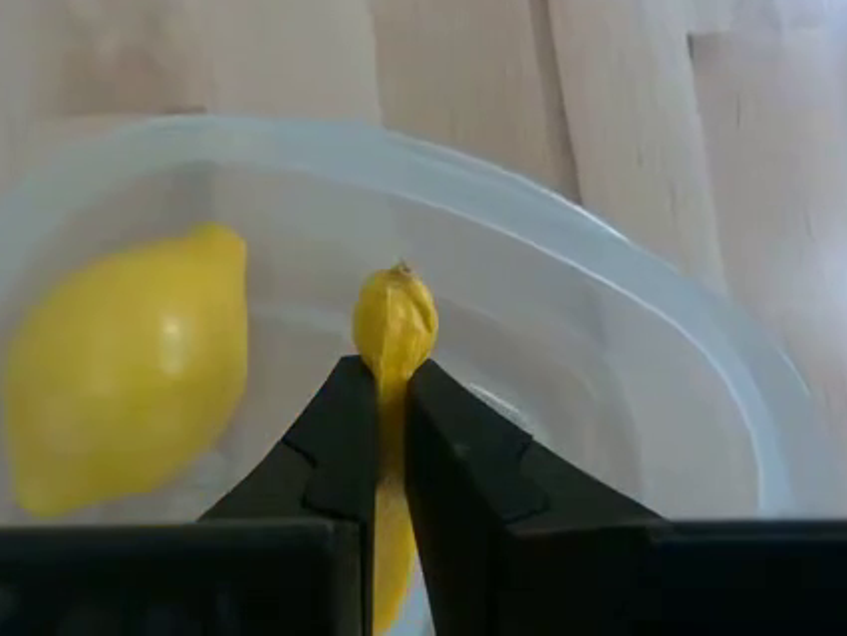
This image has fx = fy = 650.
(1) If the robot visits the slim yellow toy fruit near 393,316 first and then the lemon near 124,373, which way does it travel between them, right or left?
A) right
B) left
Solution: B
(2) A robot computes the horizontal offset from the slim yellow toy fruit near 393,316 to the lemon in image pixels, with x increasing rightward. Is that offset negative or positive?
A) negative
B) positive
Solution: A
